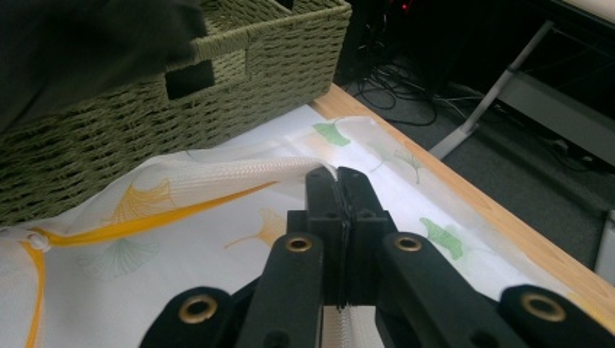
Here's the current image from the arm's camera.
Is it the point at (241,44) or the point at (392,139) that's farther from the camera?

the point at (392,139)

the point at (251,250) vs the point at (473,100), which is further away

the point at (473,100)

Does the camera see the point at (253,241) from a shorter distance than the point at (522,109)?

yes

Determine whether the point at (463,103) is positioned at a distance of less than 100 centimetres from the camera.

no

